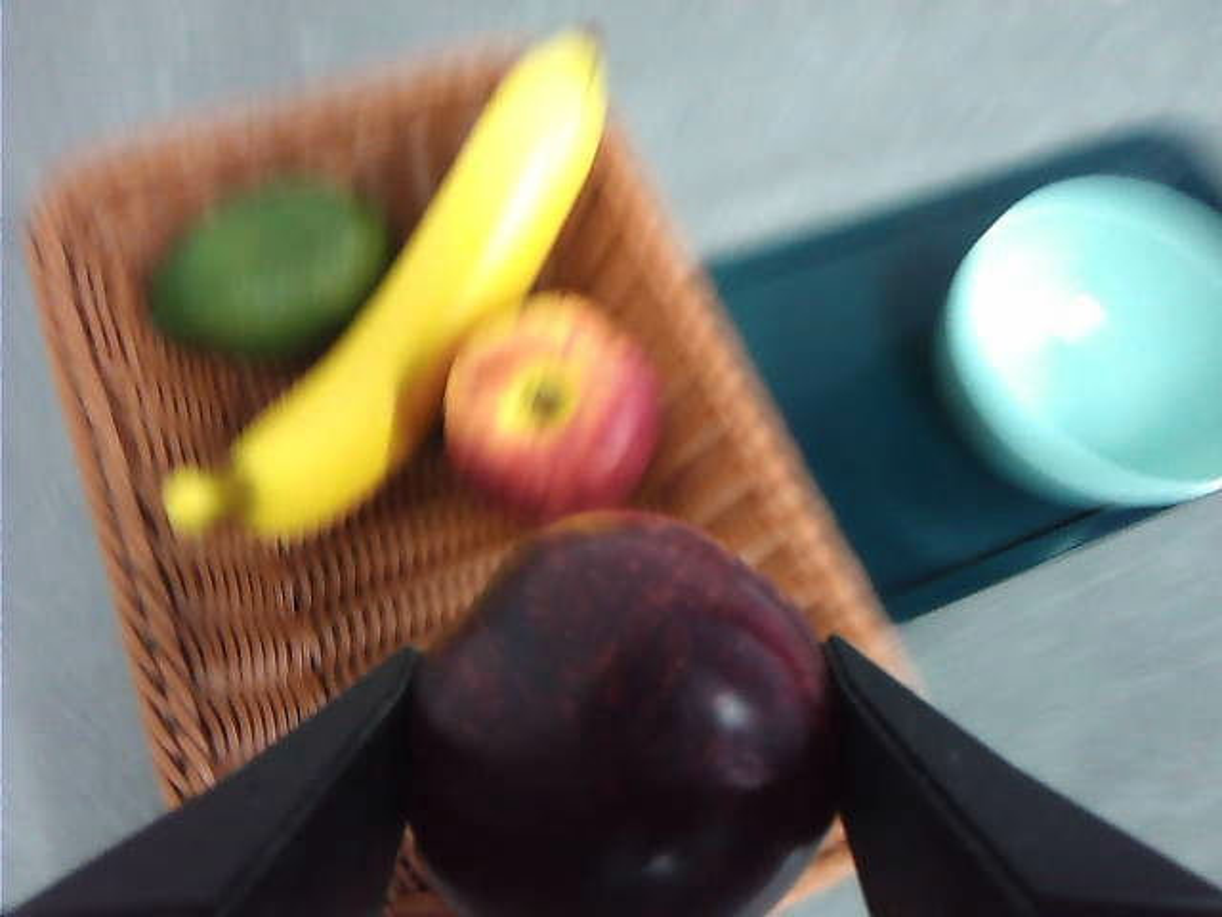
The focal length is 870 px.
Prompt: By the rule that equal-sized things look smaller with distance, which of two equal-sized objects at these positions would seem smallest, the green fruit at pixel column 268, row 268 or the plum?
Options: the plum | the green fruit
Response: the green fruit

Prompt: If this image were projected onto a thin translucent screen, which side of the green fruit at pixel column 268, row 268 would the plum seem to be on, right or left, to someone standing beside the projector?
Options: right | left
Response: right

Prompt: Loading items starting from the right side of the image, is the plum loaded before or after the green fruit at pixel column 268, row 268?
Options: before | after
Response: before

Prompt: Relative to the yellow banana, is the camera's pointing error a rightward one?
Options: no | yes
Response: yes

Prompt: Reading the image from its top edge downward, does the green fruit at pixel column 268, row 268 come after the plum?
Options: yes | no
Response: no

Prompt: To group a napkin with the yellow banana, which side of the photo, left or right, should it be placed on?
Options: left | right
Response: left

